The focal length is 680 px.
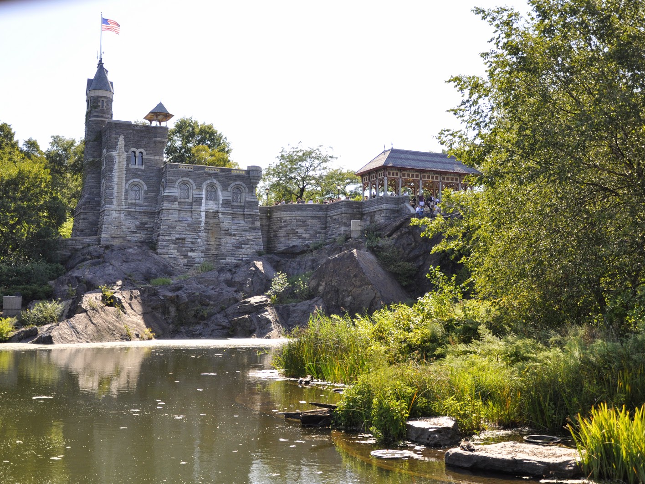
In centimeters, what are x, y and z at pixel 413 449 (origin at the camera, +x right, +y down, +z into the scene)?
(133, 303, 994)

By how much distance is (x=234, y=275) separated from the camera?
40.5 m

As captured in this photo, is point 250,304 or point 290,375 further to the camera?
point 250,304

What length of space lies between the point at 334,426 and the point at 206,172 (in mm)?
35944

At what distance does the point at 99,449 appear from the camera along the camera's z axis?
9704 millimetres

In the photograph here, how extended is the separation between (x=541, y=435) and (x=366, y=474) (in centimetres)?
317

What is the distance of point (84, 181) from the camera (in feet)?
157

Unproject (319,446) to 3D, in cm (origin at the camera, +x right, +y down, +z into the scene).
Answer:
(-4, 306, 1018)

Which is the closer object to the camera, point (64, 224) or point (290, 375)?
point (290, 375)

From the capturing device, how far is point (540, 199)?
14.9 meters

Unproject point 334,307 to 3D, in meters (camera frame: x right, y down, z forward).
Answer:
(0.64, 3.44, 35.75)

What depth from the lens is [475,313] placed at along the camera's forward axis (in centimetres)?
1589

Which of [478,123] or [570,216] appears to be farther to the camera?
[478,123]

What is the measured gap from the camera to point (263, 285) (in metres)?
39.9

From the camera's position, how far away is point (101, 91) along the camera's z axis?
157ft

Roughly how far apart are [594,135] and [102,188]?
37460mm

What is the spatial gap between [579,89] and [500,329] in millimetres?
5610

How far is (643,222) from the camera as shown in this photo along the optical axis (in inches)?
484

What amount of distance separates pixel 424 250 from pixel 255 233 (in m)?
13.1

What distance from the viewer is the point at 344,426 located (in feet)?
38.0

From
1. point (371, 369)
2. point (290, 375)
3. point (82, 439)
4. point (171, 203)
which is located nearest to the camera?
point (82, 439)

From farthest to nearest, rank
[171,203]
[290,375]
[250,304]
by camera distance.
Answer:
[171,203]
[250,304]
[290,375]

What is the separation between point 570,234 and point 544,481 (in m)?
7.20
